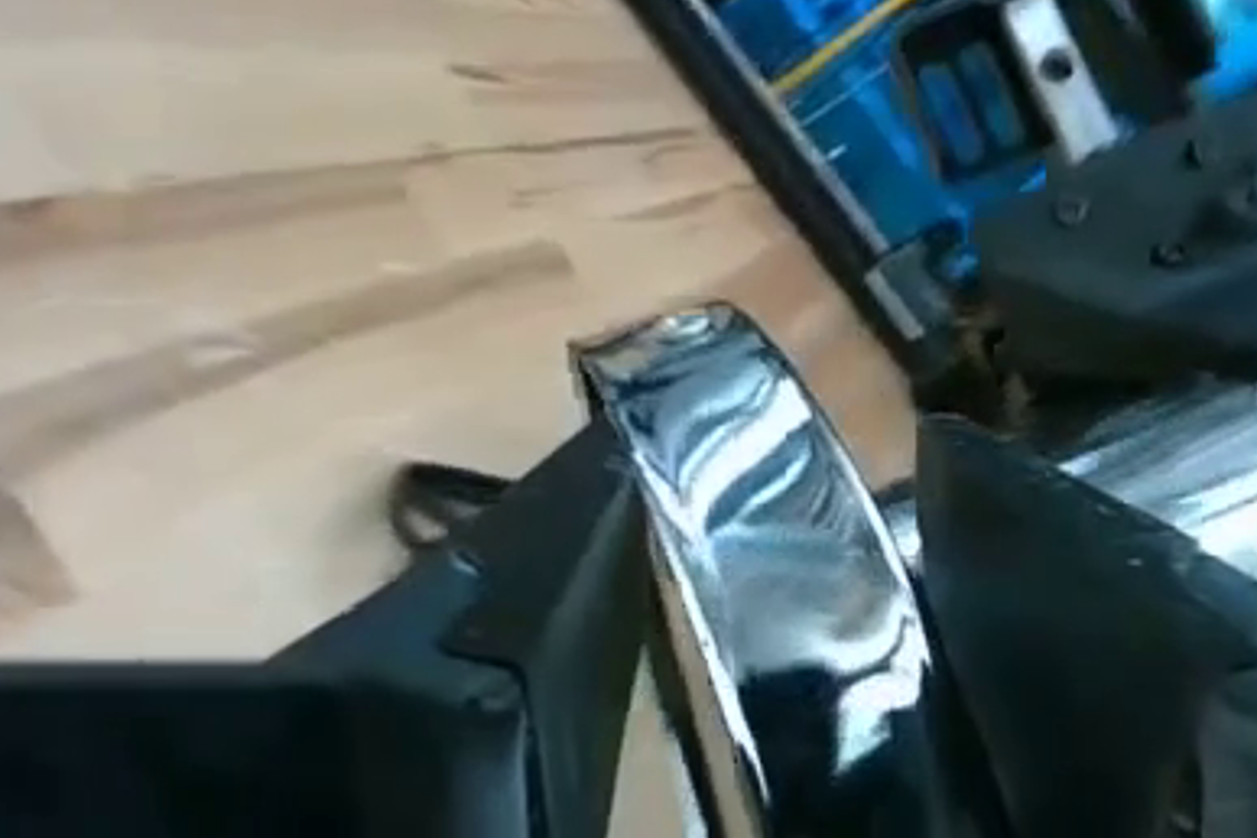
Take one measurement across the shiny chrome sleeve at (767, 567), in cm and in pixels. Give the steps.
Real size ≈ 2.1 cm
Edges: (659, 598), (884, 534)
Size in pixels = √((884 - 659)² + (598 - 534)²) = 234 px
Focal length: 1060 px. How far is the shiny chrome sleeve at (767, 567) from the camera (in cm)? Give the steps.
Distance = focal length · real size / size in pixels = 1060 · 2.1 / 234 = 9.5 cm
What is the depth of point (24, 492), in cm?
20.1
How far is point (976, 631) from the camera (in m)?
0.087
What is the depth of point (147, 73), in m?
0.303
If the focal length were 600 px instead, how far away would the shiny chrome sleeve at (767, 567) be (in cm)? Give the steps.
Distance = focal length · real size / size in pixels = 600 · 2.1 / 234 = 5.4 cm
